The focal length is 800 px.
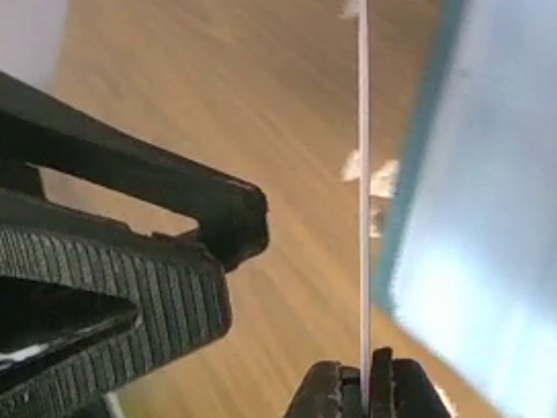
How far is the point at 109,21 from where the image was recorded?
480 mm

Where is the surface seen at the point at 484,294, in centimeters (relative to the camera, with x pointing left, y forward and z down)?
(-4.7, 18.0, 1.9)

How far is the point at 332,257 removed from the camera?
25.7 centimetres

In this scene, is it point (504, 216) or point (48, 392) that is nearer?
point (48, 392)

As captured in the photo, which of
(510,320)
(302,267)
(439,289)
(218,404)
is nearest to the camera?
(510,320)

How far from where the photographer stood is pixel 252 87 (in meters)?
0.313

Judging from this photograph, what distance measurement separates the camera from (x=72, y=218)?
13.7 cm

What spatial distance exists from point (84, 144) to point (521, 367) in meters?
0.103

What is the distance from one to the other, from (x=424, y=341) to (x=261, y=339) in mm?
107

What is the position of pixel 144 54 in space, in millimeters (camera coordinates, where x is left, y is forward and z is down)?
(70, 423, -81)

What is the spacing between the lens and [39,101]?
184mm

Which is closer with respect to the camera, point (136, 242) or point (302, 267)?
point (136, 242)

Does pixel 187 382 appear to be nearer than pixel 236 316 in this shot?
No

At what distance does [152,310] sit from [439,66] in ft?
0.338

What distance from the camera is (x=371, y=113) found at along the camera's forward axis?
0.795 ft

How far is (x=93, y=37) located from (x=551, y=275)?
0.404 meters

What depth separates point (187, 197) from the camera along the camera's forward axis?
169 millimetres

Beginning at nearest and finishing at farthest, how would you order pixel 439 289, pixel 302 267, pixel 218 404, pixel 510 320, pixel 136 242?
pixel 136 242 → pixel 510 320 → pixel 439 289 → pixel 302 267 → pixel 218 404

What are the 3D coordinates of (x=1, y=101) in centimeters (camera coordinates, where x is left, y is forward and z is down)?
(6.0, 17.9, -2.4)

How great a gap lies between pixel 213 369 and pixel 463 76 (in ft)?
0.604

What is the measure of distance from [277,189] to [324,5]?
6.8 centimetres

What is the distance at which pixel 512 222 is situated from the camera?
17.2 cm

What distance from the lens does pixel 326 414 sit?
3.14 inches
